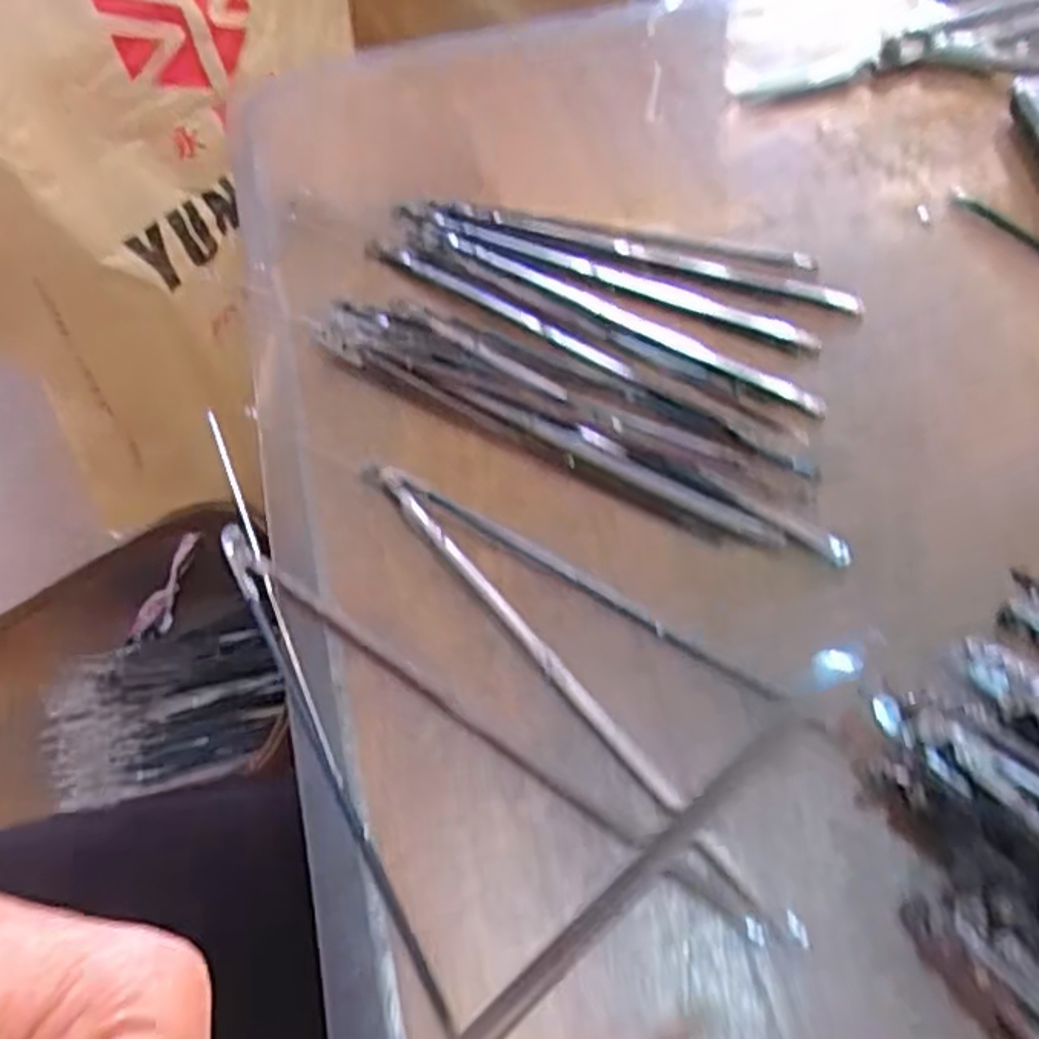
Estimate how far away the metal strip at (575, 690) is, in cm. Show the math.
Edges: (381, 466), (777, 929)
Physical size ≈ 16.9 cm
Apparent size = √((777 - 381)² + (929 - 466)²) = 609 px
Focal length ≈ 930 px
Distance from the camera = focal length × physical size / apparent size = 930 × 16.9 / 609 = 25.8 cm
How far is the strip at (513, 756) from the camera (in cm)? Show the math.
Edges: (261, 570), (762, 932)
Physical size ≈ 16.5 cm
Apparent size = √((762 - 261)² + (932 - 570)²) = 618 px
Distance from the camera = focal length × physical size / apparent size = 930 × 16.5 / 618 = 24.8 cm
